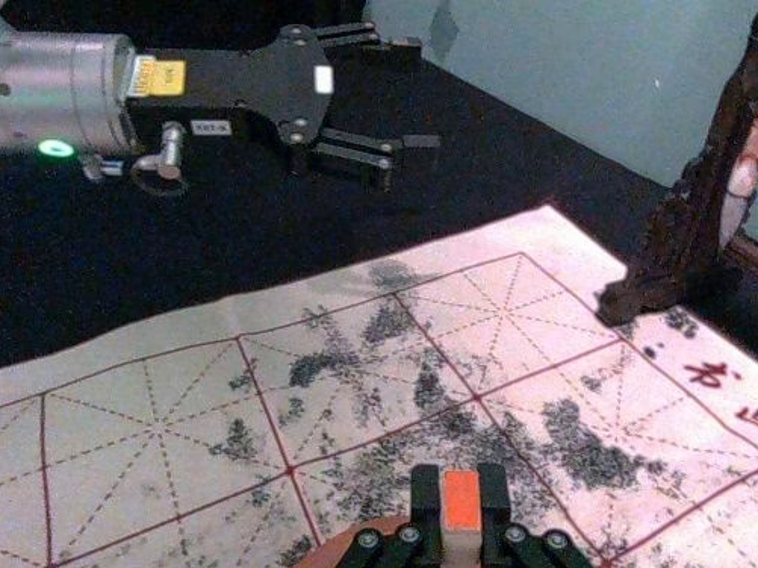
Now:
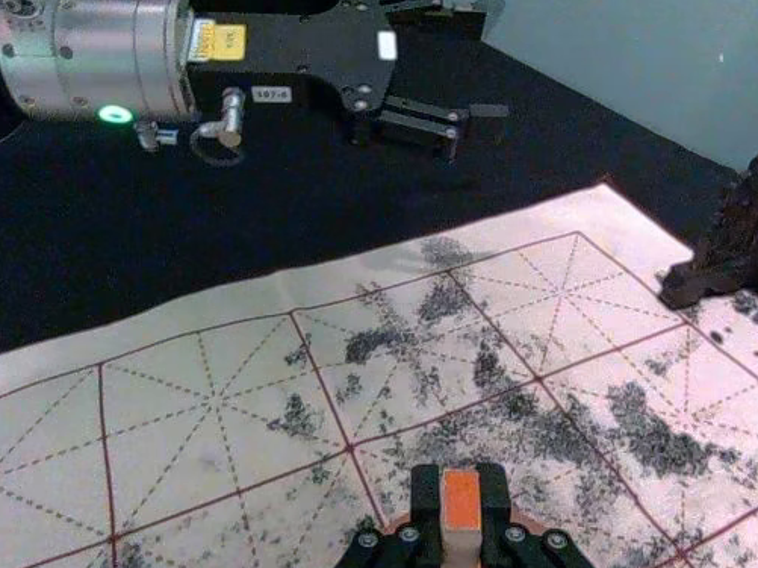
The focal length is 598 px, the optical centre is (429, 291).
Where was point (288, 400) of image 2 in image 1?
[231, 425]
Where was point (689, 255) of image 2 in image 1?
[623, 273]
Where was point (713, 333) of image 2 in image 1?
[646, 349]
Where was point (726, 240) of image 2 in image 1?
[657, 259]
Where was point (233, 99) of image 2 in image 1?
[173, 132]
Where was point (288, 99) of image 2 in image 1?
[227, 132]
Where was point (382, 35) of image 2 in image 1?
[318, 70]
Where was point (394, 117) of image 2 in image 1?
[329, 148]
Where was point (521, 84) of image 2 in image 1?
[473, 108]
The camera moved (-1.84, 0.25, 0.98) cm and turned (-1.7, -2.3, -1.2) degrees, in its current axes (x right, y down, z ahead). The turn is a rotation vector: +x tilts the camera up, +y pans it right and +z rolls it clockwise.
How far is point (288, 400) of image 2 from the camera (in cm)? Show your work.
Match in image 1: (231, 425)
Lens distortion: small
Without the rotation = (231, 425) rotated by (1.7, 2.3, 1.2) degrees = (256, 401)
Disparity in x = 256 - 288 = -32 px
Pixels from centre = 256 - 429 = -173 px
Depth = (focal length * move right - pixels from centre * move ahead) / disparity = (598 * (-1.84) - (-173) * 0.98) / (-32) = (-1100.32 - (-169.54)) / (-32) = -930.78 / (-32) = 29.1 cm
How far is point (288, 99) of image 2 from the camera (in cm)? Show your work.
Match in image 1: (227, 132)
Lens distortion: small
Without the rotation = (227, 132) rotated by (1.7, 2.3, 1.2) degrees = (255, 111)
Disparity in x = 255 - 288 = -33 px
Pixels from centre = 255 - 429 = -174 px
Depth = (focal length * move right - pixels from centre * move ahead) / disparity = (598 * (-1.84) - (-174) * 0.98) / (-33) = (-1100.32 - (-170.52)) / (-33) = -929.8 / (-33) = 28.2 cm
